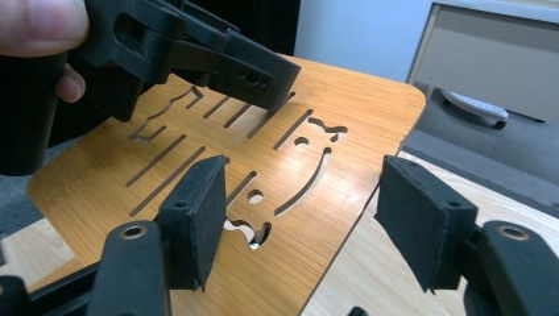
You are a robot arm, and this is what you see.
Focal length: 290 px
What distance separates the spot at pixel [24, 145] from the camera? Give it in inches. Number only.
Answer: 5.4
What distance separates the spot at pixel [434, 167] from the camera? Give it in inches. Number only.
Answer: 18.9
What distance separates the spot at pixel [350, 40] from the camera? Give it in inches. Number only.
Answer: 60.5
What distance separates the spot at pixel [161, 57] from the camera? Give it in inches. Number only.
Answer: 3.3
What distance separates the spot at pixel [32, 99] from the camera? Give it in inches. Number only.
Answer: 5.0
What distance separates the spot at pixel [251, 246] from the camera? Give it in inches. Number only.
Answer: 3.4
